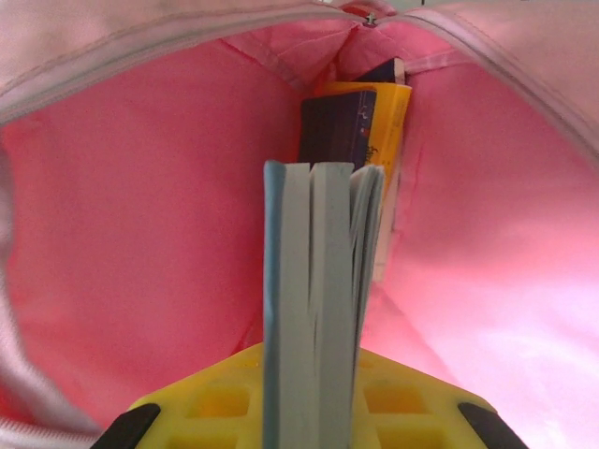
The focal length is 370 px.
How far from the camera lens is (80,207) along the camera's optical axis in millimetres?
193

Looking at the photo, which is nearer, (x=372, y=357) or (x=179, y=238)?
(x=372, y=357)

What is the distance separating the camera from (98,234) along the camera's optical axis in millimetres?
203

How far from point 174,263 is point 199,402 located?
189 mm

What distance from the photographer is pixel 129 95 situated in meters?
0.206

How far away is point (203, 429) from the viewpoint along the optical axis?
0.186 ft

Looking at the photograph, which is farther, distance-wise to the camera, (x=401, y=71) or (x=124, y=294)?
(x=401, y=71)

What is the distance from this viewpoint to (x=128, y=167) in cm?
21.2

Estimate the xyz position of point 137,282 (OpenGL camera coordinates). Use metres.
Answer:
(-0.098, -0.032, -0.223)

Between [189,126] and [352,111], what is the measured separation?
0.431 ft

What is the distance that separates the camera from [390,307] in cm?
29.7

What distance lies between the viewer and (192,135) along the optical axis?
0.246 m

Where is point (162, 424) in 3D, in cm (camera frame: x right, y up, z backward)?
(-2.1, -3.1, -5.7)

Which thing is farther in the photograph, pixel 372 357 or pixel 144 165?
pixel 144 165

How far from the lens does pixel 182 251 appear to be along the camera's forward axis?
246 millimetres

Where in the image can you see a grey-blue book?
[313, 299]

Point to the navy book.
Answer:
[334,132]

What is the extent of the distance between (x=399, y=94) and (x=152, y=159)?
18.4cm

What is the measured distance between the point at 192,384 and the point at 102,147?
6.75 inches
